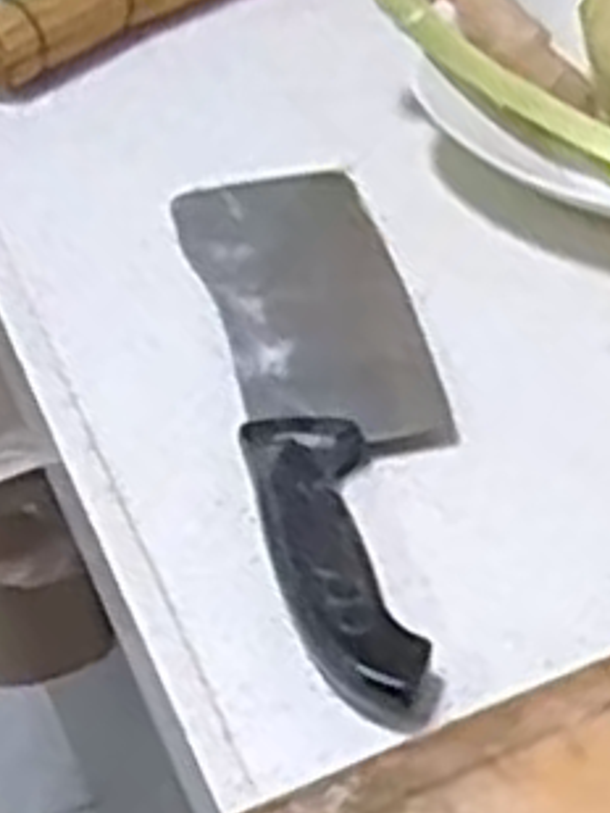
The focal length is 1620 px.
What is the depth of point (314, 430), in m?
0.614
